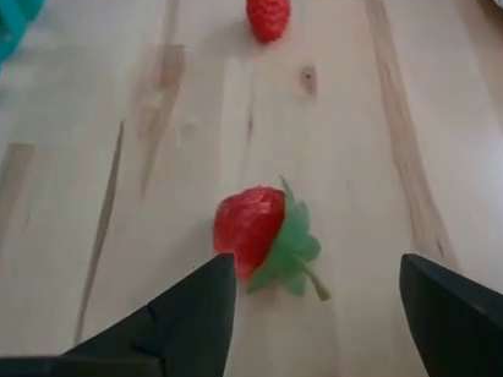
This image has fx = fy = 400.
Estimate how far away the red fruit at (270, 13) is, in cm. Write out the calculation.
Physical size ≈ 2.1 cm
Opposite edges: (247, 13), (289, 13)
Apparent size = 289 − 247 = 42 px
Depth = focal length × physical size ÷ apparent size = 400 × 2.1 ÷ 42 = 20.0 cm
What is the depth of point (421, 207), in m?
0.17
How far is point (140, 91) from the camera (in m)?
0.18
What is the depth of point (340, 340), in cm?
13.9
